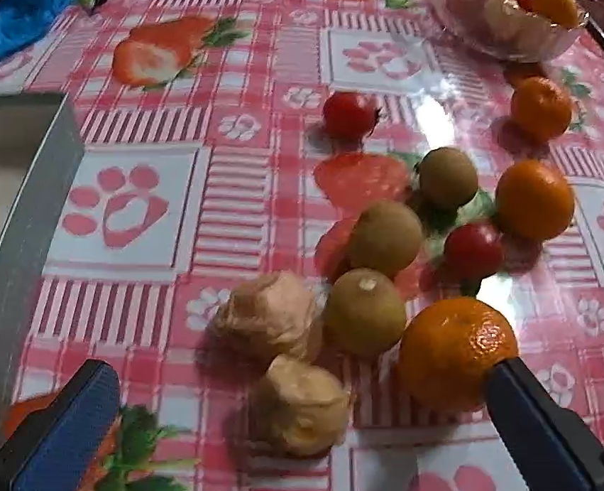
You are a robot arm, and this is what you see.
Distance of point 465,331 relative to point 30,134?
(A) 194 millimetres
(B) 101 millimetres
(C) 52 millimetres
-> A
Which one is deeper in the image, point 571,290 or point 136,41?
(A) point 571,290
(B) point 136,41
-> B
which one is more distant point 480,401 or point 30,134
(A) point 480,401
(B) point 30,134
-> B
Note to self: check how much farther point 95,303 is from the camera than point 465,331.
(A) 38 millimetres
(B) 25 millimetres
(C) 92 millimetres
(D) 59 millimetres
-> B
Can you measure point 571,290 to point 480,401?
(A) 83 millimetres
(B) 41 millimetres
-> A
